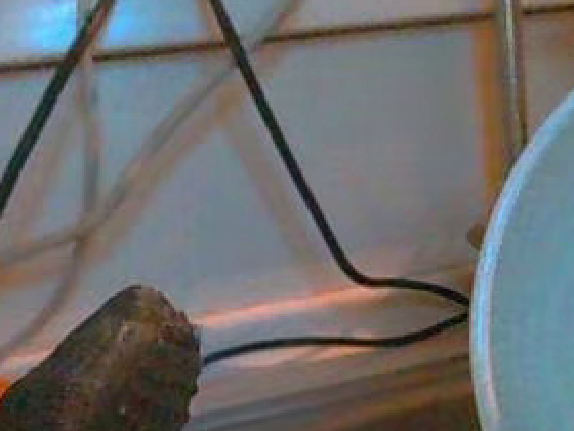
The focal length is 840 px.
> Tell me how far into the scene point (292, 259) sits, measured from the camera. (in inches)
about 21.3 inches
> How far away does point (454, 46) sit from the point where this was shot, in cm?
about 54.1 centimetres
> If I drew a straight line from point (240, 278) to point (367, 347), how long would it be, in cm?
about 9.4 centimetres
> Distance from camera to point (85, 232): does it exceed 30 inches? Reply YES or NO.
NO
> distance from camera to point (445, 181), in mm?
about 552 millimetres
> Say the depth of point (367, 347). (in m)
about 0.537 metres
